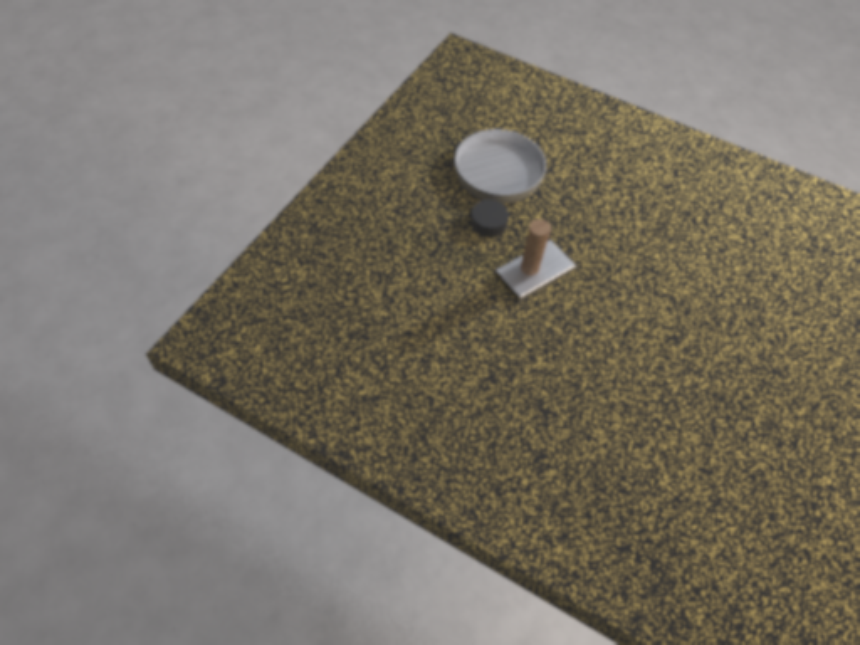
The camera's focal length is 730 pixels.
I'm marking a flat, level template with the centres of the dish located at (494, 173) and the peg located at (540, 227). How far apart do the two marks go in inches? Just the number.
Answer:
5
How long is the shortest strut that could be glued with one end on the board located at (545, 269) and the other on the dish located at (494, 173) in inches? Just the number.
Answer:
2
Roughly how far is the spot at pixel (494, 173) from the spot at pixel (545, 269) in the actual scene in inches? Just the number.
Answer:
5
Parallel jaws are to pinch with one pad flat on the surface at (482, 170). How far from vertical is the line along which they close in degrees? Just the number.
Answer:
0
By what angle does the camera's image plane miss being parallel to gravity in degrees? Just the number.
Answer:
57
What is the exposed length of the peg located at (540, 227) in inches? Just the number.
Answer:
2
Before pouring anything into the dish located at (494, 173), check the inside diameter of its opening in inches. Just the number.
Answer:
3
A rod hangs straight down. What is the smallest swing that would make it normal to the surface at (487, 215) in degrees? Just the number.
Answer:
1
